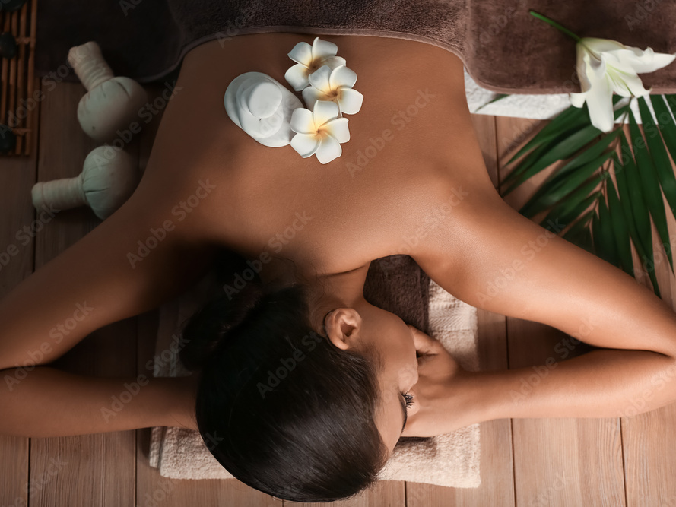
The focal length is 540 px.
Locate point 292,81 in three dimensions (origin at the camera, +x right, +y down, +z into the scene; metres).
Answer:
(-0.07, -0.26, 0.83)

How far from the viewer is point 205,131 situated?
0.86 m

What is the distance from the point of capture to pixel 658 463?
3.86 ft

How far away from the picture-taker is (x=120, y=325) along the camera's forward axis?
44.0 inches

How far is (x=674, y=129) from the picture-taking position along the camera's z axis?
119cm

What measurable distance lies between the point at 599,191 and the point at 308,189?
0.71 meters

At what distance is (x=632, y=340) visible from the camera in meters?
0.99

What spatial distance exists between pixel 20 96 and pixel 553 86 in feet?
3.72

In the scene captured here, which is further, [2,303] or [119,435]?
[119,435]

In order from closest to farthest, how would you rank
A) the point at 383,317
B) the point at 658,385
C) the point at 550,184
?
the point at 383,317
the point at 658,385
the point at 550,184

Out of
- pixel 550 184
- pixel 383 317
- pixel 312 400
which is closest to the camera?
pixel 312 400

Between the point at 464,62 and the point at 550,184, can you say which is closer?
the point at 464,62

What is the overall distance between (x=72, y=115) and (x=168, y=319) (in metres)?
0.50

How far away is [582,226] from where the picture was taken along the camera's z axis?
117 centimetres

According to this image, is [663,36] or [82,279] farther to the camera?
[663,36]

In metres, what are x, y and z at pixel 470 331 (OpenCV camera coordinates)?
(0.28, 0.16, 1.15)

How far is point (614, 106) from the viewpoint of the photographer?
1.21 metres

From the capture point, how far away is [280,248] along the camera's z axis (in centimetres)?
85

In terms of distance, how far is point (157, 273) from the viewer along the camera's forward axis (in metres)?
0.92

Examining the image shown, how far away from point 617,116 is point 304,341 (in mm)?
897

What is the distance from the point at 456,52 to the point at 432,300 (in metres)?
0.49

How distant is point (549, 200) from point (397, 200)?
0.51 metres

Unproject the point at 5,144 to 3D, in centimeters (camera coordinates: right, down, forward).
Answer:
(-68, -22, 111)
